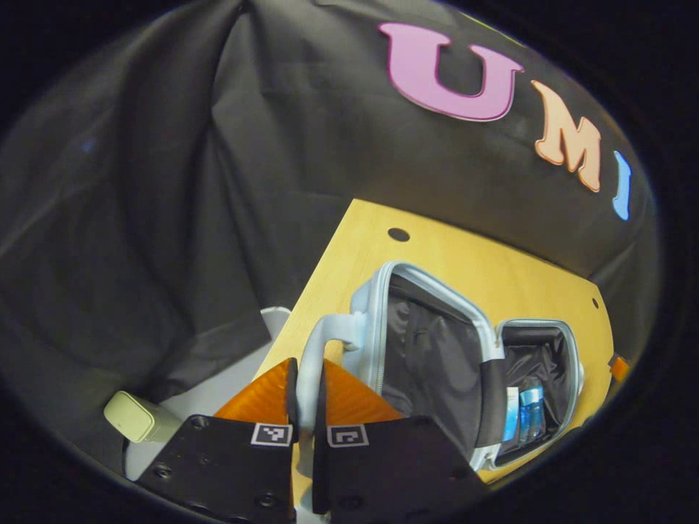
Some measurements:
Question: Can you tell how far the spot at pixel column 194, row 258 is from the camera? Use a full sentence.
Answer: The camera is separated from the spot at pixel column 194, row 258 by 51.1 cm.

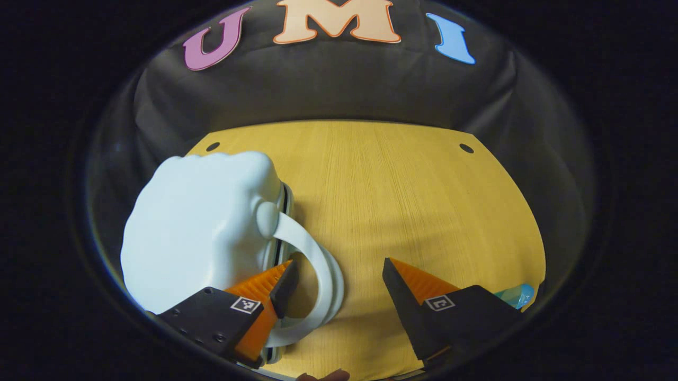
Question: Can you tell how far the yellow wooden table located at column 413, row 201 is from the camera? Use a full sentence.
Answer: The camera is separated from the yellow wooden table located at column 413, row 201 by 29.7 cm.

